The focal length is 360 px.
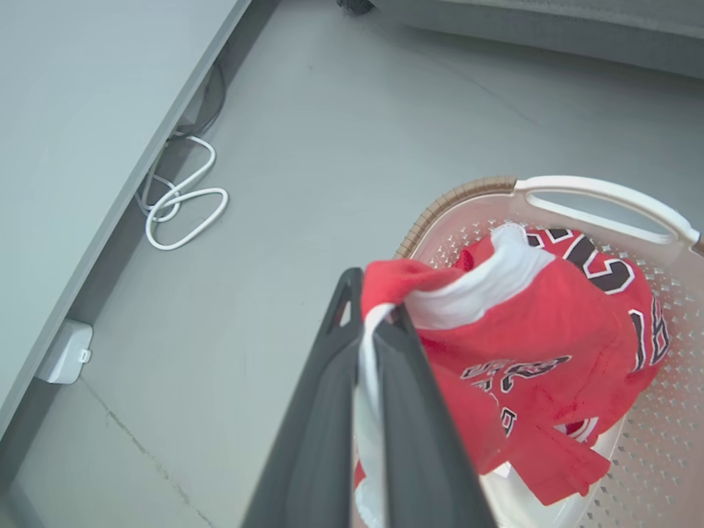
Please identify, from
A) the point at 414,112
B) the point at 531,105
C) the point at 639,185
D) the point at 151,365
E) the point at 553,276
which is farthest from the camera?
the point at 151,365

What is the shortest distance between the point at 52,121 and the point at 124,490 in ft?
1.596

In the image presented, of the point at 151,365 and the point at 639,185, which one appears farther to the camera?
the point at 151,365

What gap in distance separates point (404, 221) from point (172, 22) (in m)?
0.435

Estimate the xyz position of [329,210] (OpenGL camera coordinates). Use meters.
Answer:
(-0.029, 0.074, -0.494)

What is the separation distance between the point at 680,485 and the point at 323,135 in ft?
1.732

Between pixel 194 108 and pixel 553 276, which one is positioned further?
pixel 194 108

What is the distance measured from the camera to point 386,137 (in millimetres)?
491

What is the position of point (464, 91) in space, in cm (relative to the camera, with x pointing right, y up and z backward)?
(15.1, 23.2, -46.4)

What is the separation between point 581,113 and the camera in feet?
1.306

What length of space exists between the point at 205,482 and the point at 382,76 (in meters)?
0.597

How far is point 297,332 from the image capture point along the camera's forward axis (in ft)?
1.522

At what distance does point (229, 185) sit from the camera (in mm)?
573

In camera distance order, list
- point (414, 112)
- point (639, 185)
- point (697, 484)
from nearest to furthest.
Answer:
point (697, 484) → point (639, 185) → point (414, 112)

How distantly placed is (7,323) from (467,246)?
1.931 feet

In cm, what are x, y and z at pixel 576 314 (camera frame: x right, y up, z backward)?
(8.9, -2.0, -13.6)

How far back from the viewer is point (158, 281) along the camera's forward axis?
57.5 centimetres

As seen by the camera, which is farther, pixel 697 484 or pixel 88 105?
pixel 88 105

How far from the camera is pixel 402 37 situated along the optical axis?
20.69 inches

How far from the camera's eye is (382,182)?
0.475 m

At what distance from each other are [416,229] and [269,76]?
486 millimetres

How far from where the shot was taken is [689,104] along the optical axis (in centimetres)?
35.4

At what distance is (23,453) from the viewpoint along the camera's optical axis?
1.936 feet
